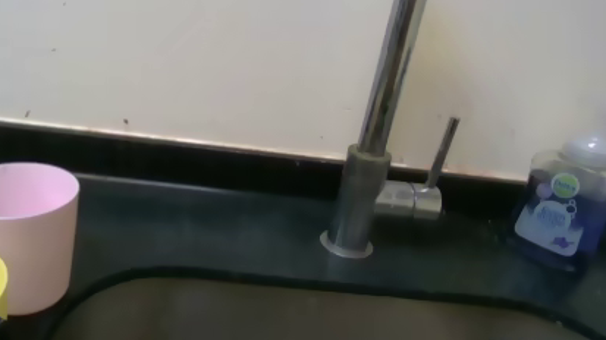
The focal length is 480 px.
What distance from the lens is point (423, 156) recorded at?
0.48m

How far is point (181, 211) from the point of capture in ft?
1.33

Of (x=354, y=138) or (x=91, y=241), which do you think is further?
(x=354, y=138)

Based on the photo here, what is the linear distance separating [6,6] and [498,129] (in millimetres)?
460

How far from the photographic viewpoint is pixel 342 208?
38.6 centimetres

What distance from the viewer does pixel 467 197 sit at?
481mm

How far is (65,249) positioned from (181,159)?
0.17 meters

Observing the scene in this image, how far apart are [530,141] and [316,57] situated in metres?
0.23

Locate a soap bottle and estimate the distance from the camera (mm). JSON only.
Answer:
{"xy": [570, 201], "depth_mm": 414}

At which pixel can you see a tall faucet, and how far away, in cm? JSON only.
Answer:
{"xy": [388, 94], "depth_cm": 35.4}

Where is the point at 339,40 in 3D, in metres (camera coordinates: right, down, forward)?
(0.031, -0.115, 0.434)

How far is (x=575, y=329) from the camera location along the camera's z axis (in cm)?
36.3

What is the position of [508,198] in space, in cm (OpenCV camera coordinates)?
(19.6, 2.8, 48.5)

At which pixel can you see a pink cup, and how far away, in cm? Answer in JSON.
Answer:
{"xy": [15, 236], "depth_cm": 24.8}

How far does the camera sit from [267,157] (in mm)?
448

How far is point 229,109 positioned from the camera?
0.45m

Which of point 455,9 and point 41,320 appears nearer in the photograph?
point 41,320

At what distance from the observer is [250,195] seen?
17.59 inches

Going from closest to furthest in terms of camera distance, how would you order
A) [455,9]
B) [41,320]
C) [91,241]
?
[41,320], [91,241], [455,9]

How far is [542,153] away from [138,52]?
0.40m
